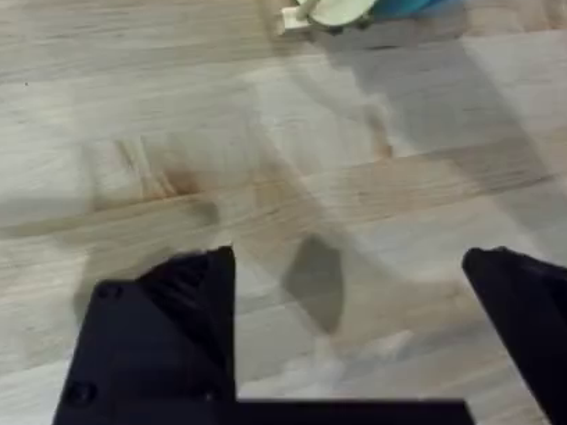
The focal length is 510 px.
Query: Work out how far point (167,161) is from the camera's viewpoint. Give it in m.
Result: 0.349
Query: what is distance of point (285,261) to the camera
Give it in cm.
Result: 37.7
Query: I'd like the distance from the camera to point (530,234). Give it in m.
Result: 0.466
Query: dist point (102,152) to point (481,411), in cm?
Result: 36.7
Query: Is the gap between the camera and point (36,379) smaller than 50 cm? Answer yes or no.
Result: yes
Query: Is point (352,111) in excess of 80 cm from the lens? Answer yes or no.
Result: no
